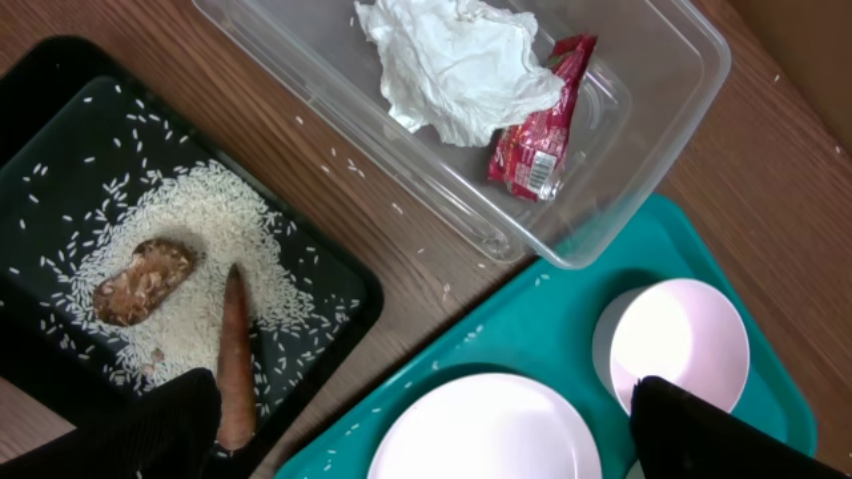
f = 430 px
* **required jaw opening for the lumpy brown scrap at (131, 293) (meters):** 0.030
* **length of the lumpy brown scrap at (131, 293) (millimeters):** 68
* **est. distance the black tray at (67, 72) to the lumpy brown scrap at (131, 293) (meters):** 0.156
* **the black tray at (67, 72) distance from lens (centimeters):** 28.7
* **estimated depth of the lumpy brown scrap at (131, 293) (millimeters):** 280
